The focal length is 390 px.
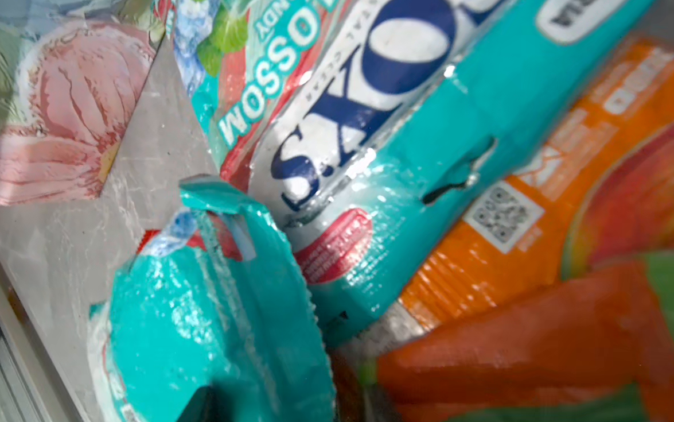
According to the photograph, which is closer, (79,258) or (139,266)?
(139,266)

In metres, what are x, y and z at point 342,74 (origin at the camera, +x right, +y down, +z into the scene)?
(0.001, -0.031, 0.092)

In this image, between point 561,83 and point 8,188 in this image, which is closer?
point 561,83

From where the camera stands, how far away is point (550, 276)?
0.087 m

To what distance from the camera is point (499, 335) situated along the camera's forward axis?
9.1 cm

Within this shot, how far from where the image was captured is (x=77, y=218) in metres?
0.233

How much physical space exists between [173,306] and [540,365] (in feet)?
0.257

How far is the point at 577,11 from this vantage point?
0.078 meters

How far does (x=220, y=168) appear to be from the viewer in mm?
123

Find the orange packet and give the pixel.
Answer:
[643,151]

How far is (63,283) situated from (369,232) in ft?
0.824

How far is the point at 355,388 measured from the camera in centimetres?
11.1

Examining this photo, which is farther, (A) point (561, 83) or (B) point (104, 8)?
(B) point (104, 8)

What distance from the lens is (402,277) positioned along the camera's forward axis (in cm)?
9.8

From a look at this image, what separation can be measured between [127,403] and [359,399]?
5.9 centimetres

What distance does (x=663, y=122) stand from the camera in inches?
3.22

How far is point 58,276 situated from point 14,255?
74 mm

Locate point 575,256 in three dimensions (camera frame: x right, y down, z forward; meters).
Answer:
(0.047, 0.008, 0.085)

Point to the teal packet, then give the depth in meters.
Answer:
[205,329], 0.079 meters
